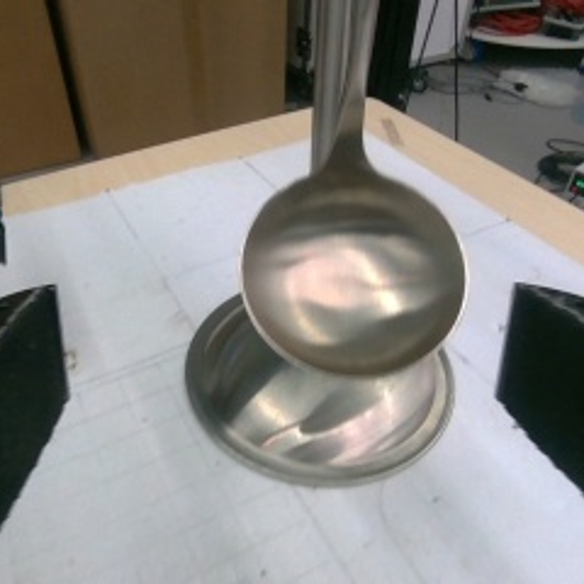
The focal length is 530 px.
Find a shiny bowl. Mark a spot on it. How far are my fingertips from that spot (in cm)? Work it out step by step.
Where the fingertips would meet: pixel (267, 322), depth ≈ 11.2 cm
Shiny bowl: pixel (324, 431), depth ≈ 25.9 cm
Ahead = object depth − fingertip depth = 25.9 − 11.2 = 14.7 cm
Right of the fingertips ≈ 4.0 cm
Down from the fingertips ≈ 6.2 cm
Total distance = √(ahead² + right² + down²) = √(14.7² + 4.0² + 6.2²) = 16.4 cm
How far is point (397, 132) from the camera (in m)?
0.542
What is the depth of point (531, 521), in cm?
22.6
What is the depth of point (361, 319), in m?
0.161
